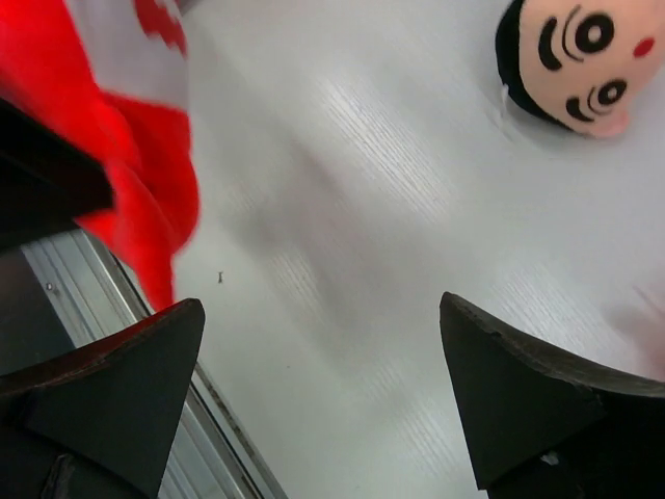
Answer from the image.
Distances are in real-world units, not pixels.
The segment joining point [304, 50] and point [269, 99] has a length of 6.0 centimeters.
Out of point [304, 50] and point [497, 475], closest to the camera is point [497, 475].
Behind point [504, 202], at a greater camera distance, sits point [269, 99], by 7.1 centimeters.
From the viewpoint of this photo, point [294, 224] is 40.4 centimeters away.
The camera is separated from point [121, 345] by 9.7 centimeters.
From the viewpoint of this photo, point [626, 192] is 32.1 centimeters away.
